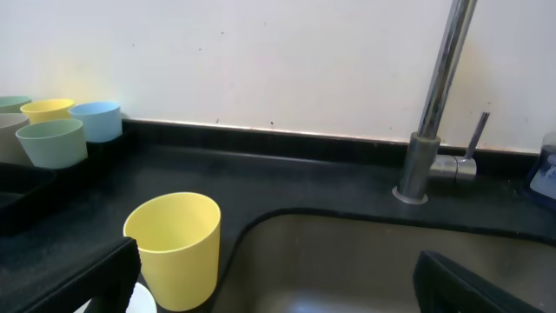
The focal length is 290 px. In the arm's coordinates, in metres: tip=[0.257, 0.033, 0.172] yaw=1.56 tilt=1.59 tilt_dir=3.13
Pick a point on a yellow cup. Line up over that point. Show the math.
Yellow cup: pixel (172, 225)
Where the gripper would land: below the image
Offset right in the image: about -0.101 m
Offset up in the image: about 0.137 m
Image right, in the arm's axes = (cos(yaw), sin(yaw)) = (cos(1.56), sin(1.56)) = (0.011, 1.000)
Image up, in the arm's axes = (-sin(yaw), cos(yaw)) = (-1.000, 0.011)
Move = offset right * image right + offset up * image up = -0.101 * (0.011, 1.000) + 0.137 * (-1.000, 0.011) = (-0.138, -0.099) m
Goal = tip + move = (0.257, 0.033) + (-0.138, -0.099) = (0.119, -0.066) m
Distance to move = sqrt((-0.138)^2 + (-0.099)^2) = 0.170 m
Lined up already (within 0.02 m)? 0.170 >= 0.02, so no
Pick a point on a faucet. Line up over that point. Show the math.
Faucet: pixel (426, 164)
Where the gripper would land: below the image
Offset right in the image: about 0.190 m
Offset up in the image: about 0.258 m
Image right, in the arm's axes = (cos(yaw), sin(yaw)) = (cos(1.56), sin(1.56)) = (0.011, 1.000)
Image up, in the arm's axes = (-sin(yaw), cos(yaw)) = (-1.000, 0.011)
Move = offset right * image right + offset up * image up = 0.190 * (0.011, 1.000) + 0.258 * (-1.000, 0.011) = (-0.256, 0.193) m
Goal = tip + move = (0.257, 0.033) + (-0.256, 0.193) = (0.001, 0.226) m
Distance to move = sqrt((-0.256)^2 + 0.193^2) = 0.321 m
Lined up already (within 0.02 m)? 0.321 >= 0.02, so no
